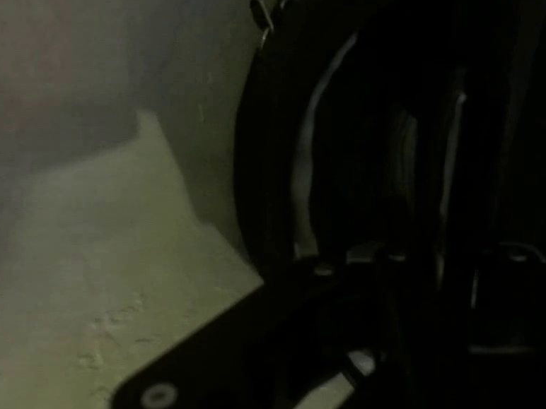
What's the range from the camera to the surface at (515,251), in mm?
123mm

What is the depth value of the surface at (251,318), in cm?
10.3cm

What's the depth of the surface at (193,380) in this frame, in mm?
88mm

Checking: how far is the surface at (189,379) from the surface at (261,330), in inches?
0.6in

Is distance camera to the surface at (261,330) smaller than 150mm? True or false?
True

